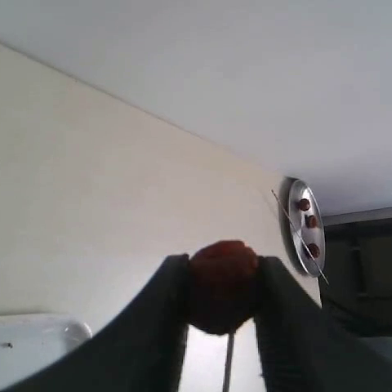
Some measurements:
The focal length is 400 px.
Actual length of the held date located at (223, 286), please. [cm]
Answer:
2.5cm
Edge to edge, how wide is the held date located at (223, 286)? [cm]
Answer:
1.7cm
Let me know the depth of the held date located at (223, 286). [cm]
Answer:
10.4cm
